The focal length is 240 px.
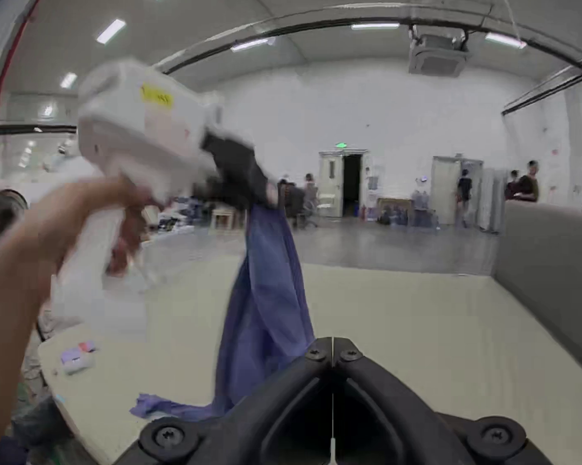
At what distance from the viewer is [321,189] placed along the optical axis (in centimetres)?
737.0

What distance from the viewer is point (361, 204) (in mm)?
6895

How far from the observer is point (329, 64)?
6487 millimetres

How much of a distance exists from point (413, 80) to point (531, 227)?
719.8cm

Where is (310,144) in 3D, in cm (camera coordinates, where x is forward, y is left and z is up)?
(722.7, -57.8, 282.2)

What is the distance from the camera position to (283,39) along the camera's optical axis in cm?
506.1

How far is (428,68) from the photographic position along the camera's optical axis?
9.892 feet

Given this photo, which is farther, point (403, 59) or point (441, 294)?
point (403, 59)

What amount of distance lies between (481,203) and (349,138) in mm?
4523

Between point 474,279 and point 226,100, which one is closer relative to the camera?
point 474,279

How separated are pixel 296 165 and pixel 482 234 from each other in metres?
6.011

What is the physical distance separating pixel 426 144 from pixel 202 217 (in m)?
6.776

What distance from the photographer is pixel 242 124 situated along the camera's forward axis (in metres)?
8.009

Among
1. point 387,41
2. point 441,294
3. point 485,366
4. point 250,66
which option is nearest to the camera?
point 485,366

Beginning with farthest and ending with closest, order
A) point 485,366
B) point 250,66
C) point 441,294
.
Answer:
1. point 250,66
2. point 441,294
3. point 485,366

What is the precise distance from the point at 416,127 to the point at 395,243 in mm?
4106

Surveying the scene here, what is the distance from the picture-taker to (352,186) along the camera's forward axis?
277.69 inches

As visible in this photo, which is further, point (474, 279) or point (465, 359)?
point (474, 279)

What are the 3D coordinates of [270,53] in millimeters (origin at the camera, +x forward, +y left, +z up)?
(6084, 886, 5589)

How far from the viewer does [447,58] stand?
254.3cm

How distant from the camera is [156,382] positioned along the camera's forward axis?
1.778ft

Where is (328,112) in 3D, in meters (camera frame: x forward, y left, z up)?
(6.838, -1.063, 3.827)

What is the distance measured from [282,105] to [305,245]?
5555mm
